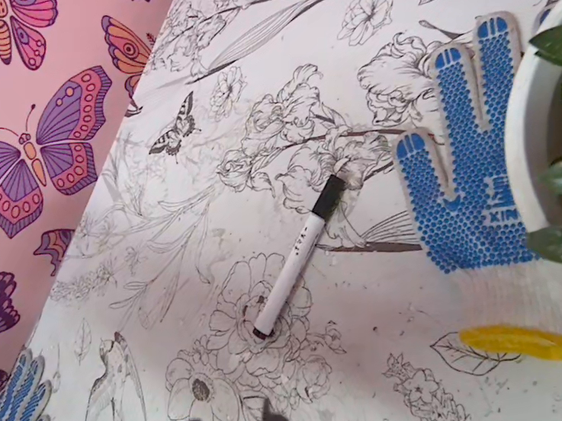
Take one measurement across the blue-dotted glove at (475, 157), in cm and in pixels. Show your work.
Physical span ≈ 21.2 cm
Edge pixels: (441, 49), (539, 356)
Apparent span = √((539 − 441)² + (356 − 49)²) = 322 px
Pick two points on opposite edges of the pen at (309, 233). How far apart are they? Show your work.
Physical span ≈ 13.7 cm
Edge pixels: (257, 337), (339, 176)
Apparent span = √((339 − 257)² + (337 − 176)²) = 181 px
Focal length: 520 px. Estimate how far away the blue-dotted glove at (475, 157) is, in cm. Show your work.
Distance from the camera = focal length × physical span ÷ apparent span = 520 × 21.2 ÷ 322 = 34.2 cm
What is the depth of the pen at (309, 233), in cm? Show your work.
Distance from the camera = focal length × physical span ÷ apparent span = 520 × 13.7 ÷ 181 = 39.4 cm
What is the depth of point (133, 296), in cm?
56.0
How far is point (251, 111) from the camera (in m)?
0.54
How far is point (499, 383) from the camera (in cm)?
29.6
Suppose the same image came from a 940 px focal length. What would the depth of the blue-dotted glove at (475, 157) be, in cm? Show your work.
Distance from the camera = focal length × physical span ÷ apparent span = 940 × 21.2 ÷ 322 = 61.9 cm
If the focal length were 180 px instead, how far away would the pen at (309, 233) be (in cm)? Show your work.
Distance from the camera = focal length × physical span ÷ apparent span = 180 × 13.7 ÷ 181 = 13.6 cm
